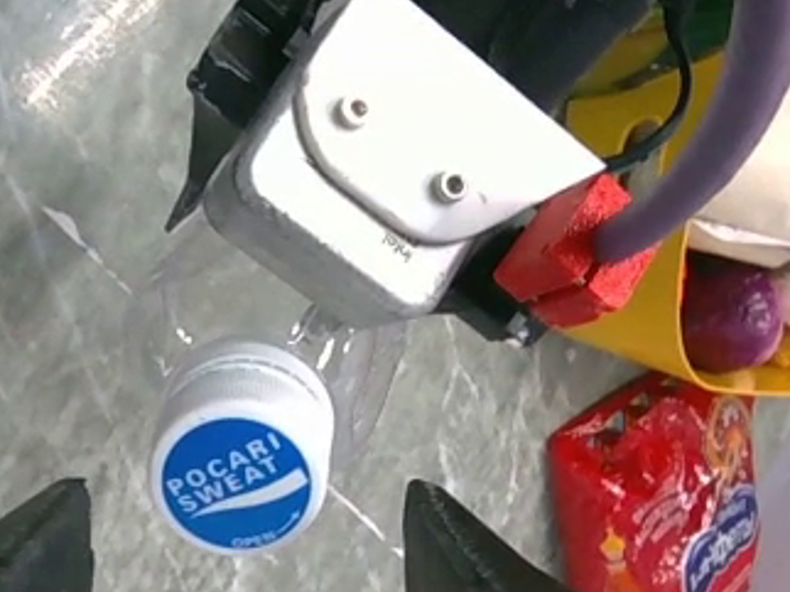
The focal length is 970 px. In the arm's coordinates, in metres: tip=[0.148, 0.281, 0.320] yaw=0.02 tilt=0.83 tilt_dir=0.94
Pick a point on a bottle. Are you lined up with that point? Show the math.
Bottle: pixel (273, 389)
Going straight down, the gripper lands at: (155, 451)
Offset right in the image ≈ 0.020 m
Offset up in the image ≈ 0.011 m
Image right, in the arm's axes = (cos(yaw), sin(yaw)) = (cos(0.02), sin(0.02)) = (1.000, 0.020)
Image up, in the arm's axes = (-sin(yaw), cos(yaw)) = (-0.020, 1.000)
Move = offset right × image right + offset up × image up = 0.020 × (1.000, 0.020) + 0.011 × (-0.020, 1.000) = (0.020, 0.011) m
New position = tip + move = (0.148, 0.281) + (0.020, 0.011) = (0.168, 0.292) m
Distance to move = √(0.020² + 0.011²) = 0.023 m
Lined up (within 0.02 m)? 0.023 ≥ 0.02, so no
